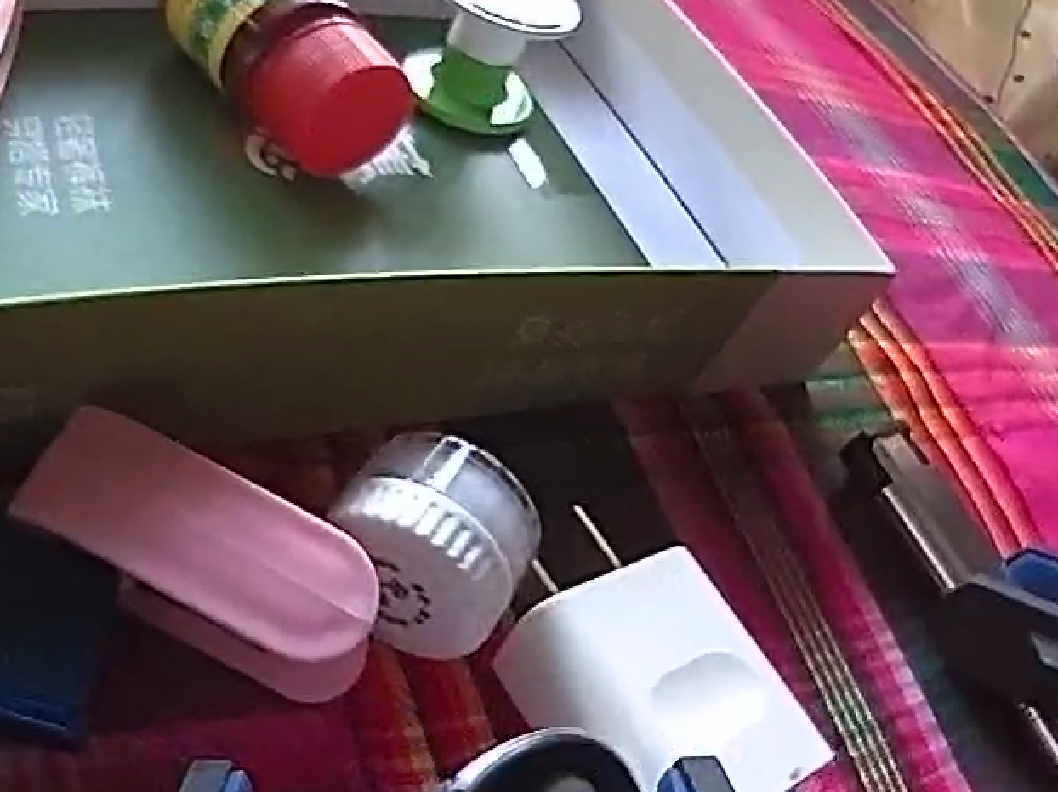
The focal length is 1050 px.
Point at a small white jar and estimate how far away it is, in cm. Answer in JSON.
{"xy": [444, 534], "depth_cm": 12.9}
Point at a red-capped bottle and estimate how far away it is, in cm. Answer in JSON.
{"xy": [291, 50], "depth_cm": 18.2}
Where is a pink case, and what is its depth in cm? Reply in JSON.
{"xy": [198, 543], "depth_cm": 12.3}
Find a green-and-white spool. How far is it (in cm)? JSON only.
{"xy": [495, 41], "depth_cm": 21.2}
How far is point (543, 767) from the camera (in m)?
0.111
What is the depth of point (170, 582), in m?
0.120
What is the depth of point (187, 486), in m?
0.125
